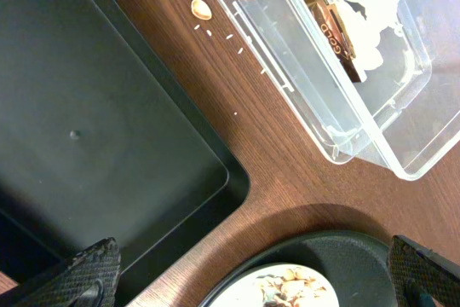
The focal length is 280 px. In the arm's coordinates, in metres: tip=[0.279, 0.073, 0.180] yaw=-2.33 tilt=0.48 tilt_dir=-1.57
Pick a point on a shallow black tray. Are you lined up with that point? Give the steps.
Shallow black tray: pixel (111, 165)
Going straight down, the gripper lands at: (187, 163)
Gap right in the image ≈ -0.068 m
Gap up in the image ≈ 0.002 m
Image right, in the arm's axes = (cos(yaw), sin(yaw)) = (cos(-2.33), sin(-2.33)) = (-0.688, -0.725)
Image up, in the arm's axes = (-sin(yaw), cos(yaw)) = (0.725, -0.688)
Move = gap right × image right + gap up × image up = -0.068 × (-0.688, -0.725) + 0.002 × (0.725, -0.688) = (0.048, 0.048) m
New position = tip + move = (0.279, 0.073) + (0.048, 0.048) = (0.327, 0.121) m
Distance to move = √(0.048² + 0.048²) = 0.068 m
Lined up (within 0.02 m)? 0.068 ≥ 0.02, so no
